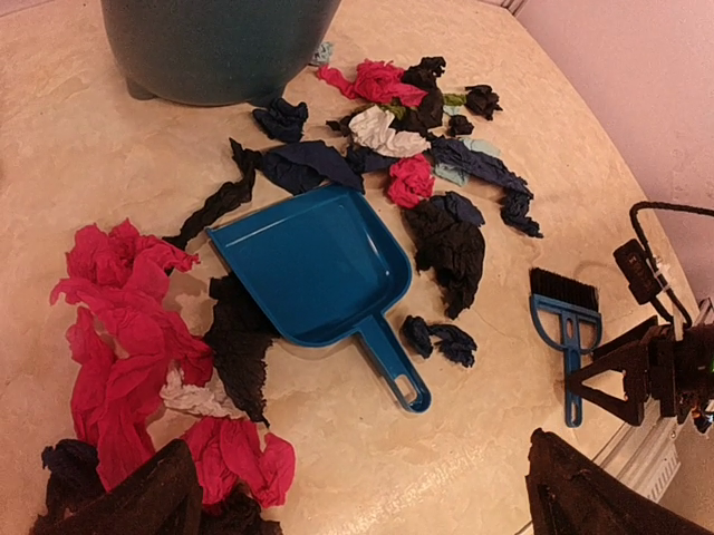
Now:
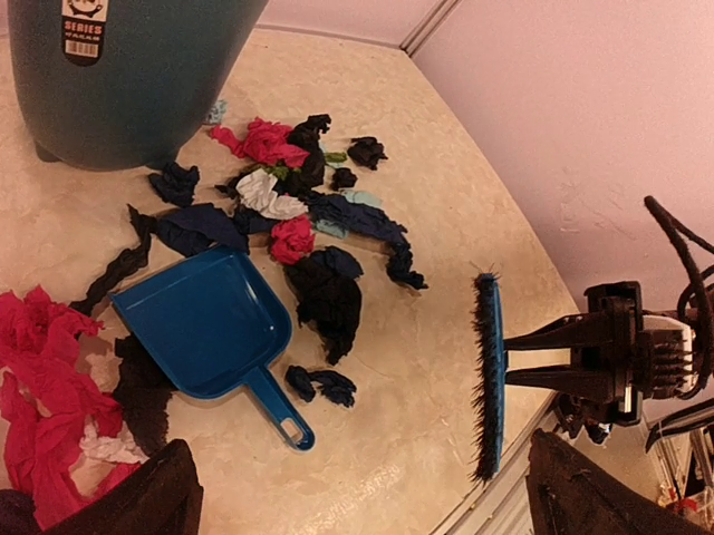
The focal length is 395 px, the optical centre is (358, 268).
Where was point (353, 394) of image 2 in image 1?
[473, 352]
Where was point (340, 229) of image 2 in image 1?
[460, 175]
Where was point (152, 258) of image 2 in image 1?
[256, 194]
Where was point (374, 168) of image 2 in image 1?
[489, 118]
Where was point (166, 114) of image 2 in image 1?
[274, 39]
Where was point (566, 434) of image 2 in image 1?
[674, 419]
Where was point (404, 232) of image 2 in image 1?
[524, 184]
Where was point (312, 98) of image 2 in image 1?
[420, 47]
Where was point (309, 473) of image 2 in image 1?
[419, 439]
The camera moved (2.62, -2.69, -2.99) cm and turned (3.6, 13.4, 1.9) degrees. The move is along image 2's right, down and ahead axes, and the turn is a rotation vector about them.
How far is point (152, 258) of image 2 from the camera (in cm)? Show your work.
Same point in image 1: (256, 194)
Lens distortion: too large to triangulate
Estimated depth ≈ 30.4 cm
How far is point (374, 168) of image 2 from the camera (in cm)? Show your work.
Same point in image 1: (489, 118)
Lens distortion: too large to triangulate
Estimated depth ≈ 50.8 cm
